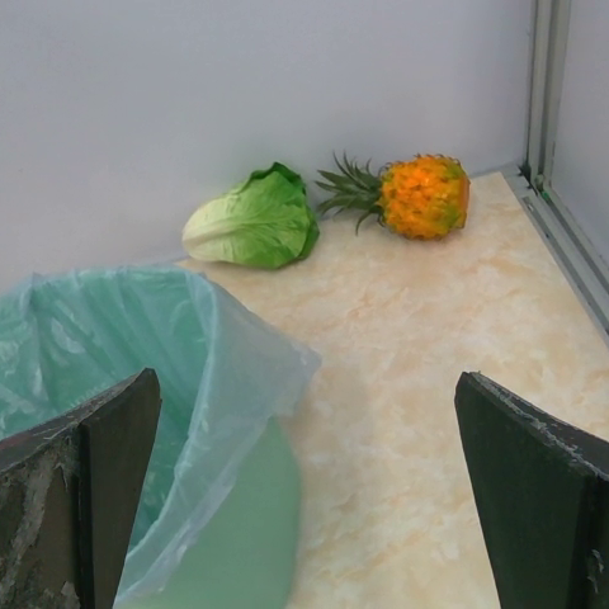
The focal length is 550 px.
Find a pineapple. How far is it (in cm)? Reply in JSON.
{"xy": [416, 196], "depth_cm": 63.5}
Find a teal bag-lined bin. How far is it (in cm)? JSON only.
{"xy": [84, 326], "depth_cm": 41.5}
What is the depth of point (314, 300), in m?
0.68
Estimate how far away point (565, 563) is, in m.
0.09
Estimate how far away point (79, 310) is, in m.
0.41
